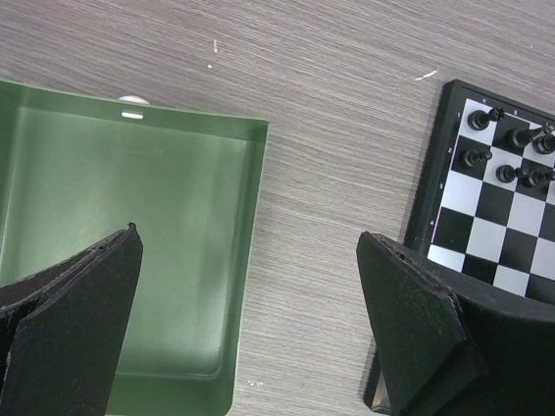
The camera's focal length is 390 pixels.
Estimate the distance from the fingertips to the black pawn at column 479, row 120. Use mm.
269
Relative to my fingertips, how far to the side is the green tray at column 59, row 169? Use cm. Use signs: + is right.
-15
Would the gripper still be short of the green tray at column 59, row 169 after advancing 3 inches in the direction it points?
Yep.
